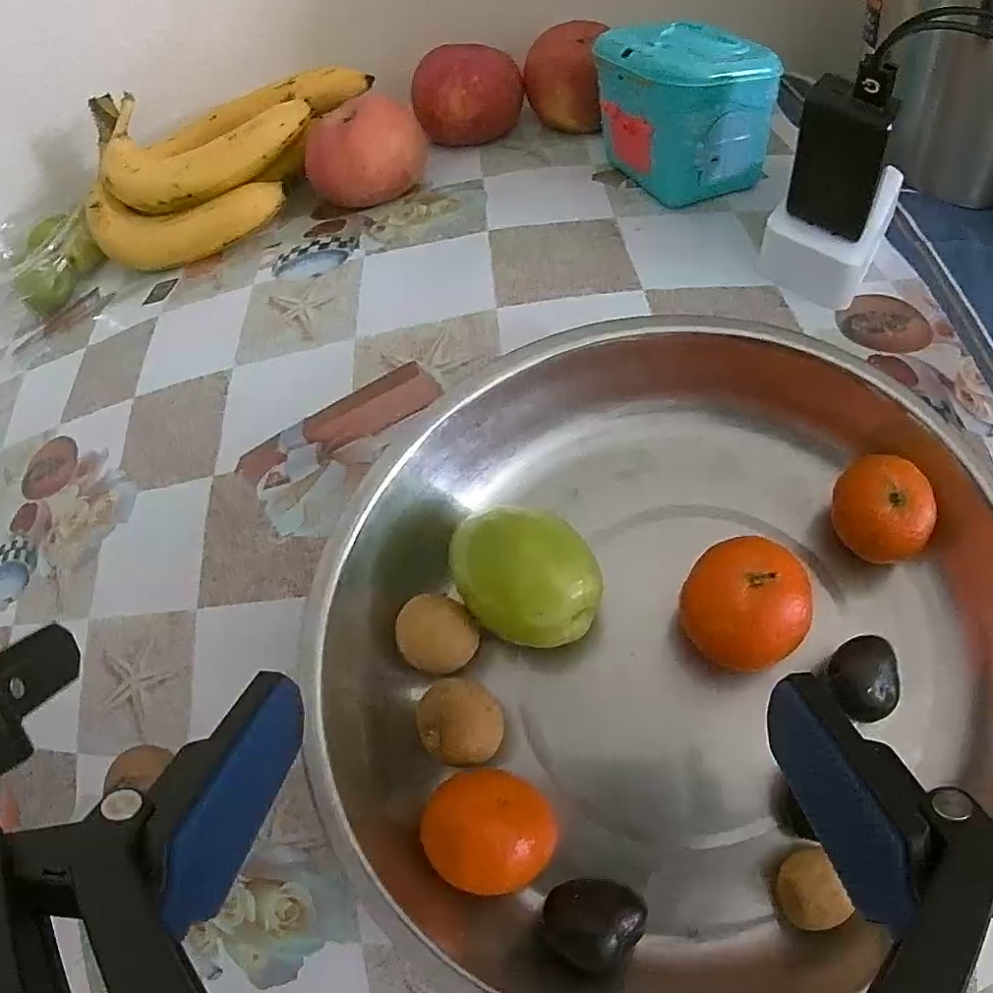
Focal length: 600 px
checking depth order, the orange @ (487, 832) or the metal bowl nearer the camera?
the orange
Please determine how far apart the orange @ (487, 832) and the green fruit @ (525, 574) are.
7.1 cm
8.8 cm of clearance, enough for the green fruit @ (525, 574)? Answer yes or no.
yes
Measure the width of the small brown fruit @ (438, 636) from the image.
2.6 cm
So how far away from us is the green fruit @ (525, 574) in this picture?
16.8 cm
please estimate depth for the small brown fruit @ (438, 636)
17.5 cm
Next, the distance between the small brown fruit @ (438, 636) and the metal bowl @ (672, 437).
11.1 cm
